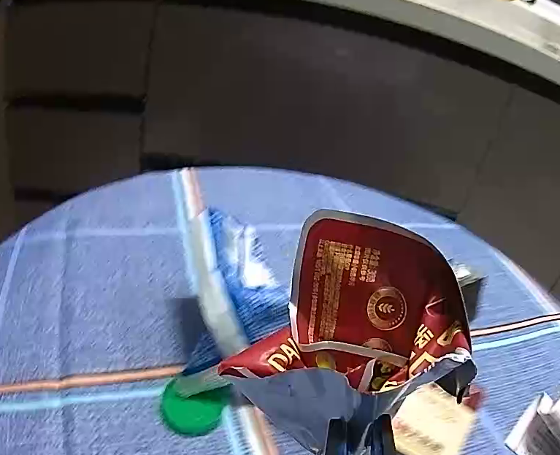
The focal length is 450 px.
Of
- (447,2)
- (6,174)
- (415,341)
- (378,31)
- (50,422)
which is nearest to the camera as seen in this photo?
(415,341)

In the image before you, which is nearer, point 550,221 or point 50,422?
point 50,422

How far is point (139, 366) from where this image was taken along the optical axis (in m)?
0.258

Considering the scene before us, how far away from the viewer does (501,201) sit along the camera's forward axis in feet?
2.874

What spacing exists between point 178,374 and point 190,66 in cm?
69.2

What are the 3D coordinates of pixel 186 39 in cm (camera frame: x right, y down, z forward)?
(-18.3, -35.6, 78.0)

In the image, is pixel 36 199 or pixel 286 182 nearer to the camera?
pixel 286 182

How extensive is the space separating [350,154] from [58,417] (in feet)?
2.438

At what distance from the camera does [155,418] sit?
0.750 ft

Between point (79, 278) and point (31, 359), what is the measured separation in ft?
0.270

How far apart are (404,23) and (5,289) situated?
2.352 ft

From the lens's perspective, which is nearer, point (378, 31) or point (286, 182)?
point (286, 182)

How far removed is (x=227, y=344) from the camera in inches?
9.16

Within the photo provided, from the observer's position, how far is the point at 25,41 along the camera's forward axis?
0.784 m

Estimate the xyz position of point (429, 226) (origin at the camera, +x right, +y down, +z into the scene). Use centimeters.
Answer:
(16.2, -0.4, 47.3)

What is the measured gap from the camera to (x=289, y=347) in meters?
0.139

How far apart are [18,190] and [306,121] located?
2.296 ft

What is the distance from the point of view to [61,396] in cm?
22.9

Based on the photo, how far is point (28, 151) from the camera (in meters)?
0.912

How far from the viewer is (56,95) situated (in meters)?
0.845

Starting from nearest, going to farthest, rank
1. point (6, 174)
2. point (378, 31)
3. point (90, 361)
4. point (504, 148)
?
point (90, 361) → point (378, 31) → point (504, 148) → point (6, 174)

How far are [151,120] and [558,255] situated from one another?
0.958m

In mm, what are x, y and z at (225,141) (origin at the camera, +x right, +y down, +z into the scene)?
(-109, -173, 880)
